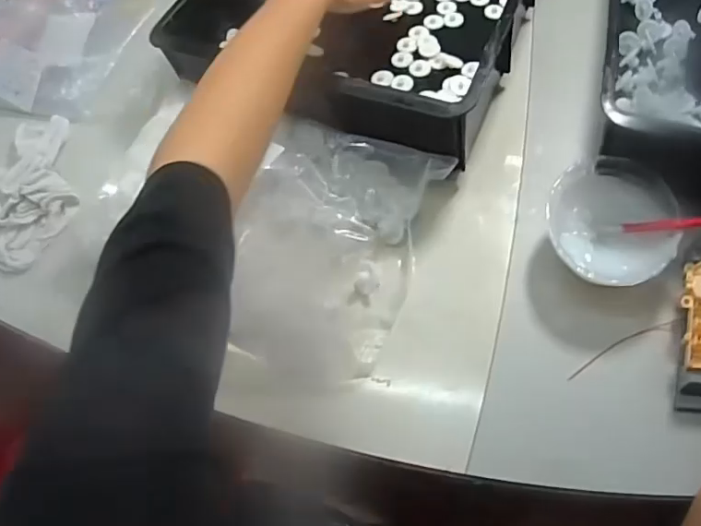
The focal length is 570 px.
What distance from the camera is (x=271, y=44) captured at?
37.9 centimetres

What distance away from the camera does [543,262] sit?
45.9cm

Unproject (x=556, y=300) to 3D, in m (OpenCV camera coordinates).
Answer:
(0.167, 0.036, 0.442)

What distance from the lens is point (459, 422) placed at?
0.416 meters

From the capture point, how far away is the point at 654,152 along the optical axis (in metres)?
0.388

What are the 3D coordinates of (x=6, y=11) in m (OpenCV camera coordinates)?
(-0.492, -0.339, 0.642)

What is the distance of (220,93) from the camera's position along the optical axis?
14.09 inches

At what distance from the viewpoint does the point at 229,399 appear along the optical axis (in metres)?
0.433

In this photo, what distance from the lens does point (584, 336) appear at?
42.4 cm

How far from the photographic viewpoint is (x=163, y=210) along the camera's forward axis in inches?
11.59

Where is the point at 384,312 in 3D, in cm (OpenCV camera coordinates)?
(2.7, 4.0, 46.3)

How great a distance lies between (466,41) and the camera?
0.565m
